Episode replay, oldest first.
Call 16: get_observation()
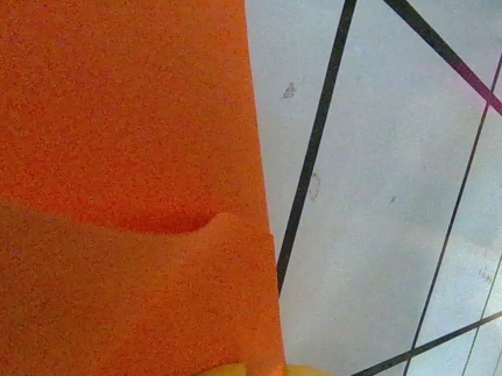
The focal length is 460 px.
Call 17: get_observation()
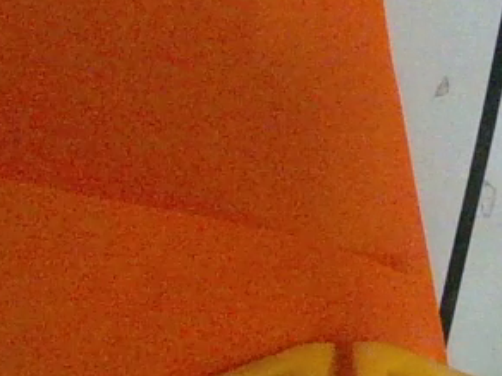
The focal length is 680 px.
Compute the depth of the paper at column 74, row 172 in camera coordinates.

Estimated at 2.6 inches.

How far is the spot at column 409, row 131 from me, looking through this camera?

About 3.6 inches.

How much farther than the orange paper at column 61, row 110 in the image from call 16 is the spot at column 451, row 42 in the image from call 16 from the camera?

The spot at column 451, row 42 in the image from call 16 is farther by 3.0 inches.

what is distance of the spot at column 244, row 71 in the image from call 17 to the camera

2.9 inches from the camera.

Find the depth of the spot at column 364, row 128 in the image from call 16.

It's about 4.2 inches away.

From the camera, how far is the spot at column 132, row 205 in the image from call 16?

2.5 inches or so.

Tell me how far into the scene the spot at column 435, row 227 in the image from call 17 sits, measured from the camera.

That's 4.0 inches.

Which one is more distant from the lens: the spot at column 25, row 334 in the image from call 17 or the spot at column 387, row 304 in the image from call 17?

The spot at column 387, row 304 in the image from call 17, it's more distant.

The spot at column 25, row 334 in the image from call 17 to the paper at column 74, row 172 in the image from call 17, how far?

Best guess: 0.6 inches.

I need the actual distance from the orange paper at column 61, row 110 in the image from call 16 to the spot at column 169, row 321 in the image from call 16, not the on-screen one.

Best guess: 1.4 inches.

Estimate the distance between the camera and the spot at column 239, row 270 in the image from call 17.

The camera is 3.1 inches from the spot at column 239, row 270 in the image from call 17.

